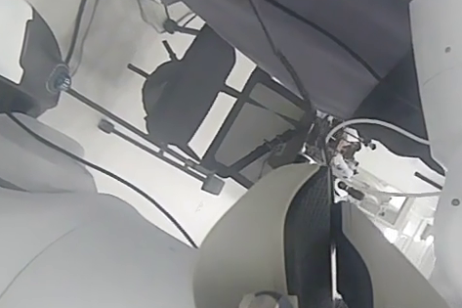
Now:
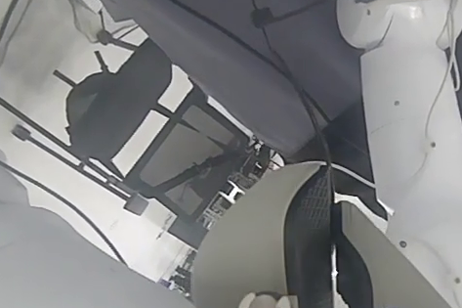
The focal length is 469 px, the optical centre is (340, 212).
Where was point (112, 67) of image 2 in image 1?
[179, 54]
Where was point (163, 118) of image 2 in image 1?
[231, 99]
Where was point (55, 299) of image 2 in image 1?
[116, 280]
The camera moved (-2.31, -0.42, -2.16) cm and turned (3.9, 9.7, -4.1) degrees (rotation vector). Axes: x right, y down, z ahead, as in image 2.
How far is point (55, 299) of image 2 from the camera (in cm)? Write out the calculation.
Match in image 1: (116, 280)
Lens distortion: too large to triangulate
Depth by eye ≈ 34.2 cm
